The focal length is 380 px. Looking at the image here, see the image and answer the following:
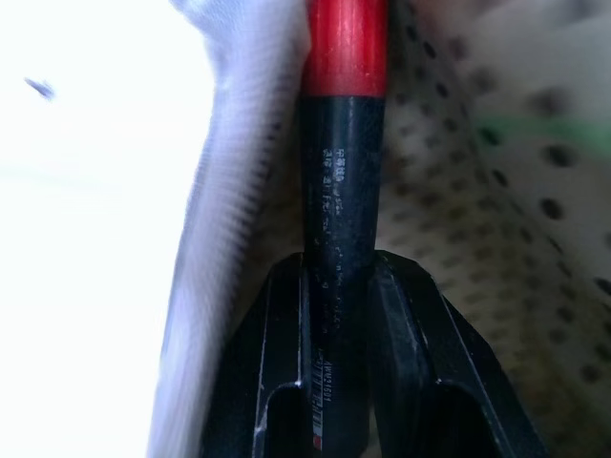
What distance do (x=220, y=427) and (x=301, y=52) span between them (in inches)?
2.79

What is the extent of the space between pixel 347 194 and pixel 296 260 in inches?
0.76

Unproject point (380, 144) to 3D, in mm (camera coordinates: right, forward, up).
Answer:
(17, 81, 18)

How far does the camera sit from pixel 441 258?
11.0cm

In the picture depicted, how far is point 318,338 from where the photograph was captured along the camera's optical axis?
8.6 cm

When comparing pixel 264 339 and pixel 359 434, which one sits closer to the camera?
pixel 264 339

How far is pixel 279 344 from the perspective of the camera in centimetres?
6.3

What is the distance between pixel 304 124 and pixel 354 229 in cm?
2.5

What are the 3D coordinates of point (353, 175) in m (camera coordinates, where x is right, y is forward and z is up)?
(0.011, 0.079, 0.011)

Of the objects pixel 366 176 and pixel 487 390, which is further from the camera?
pixel 366 176

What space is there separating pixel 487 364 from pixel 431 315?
0.011 metres

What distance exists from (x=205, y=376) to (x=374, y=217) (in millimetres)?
48

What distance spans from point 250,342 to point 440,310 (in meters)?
0.034

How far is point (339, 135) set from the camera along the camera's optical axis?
0.077 m

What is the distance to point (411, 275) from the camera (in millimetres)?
80

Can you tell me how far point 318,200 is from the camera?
0.267 feet

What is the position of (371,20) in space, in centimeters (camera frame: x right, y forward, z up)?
(1.4, 7.4, 4.1)

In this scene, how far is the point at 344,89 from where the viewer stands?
75 mm

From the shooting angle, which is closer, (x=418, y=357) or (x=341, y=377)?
(x=418, y=357)

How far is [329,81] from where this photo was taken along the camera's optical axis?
0.075 metres

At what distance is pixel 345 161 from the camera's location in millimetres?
78
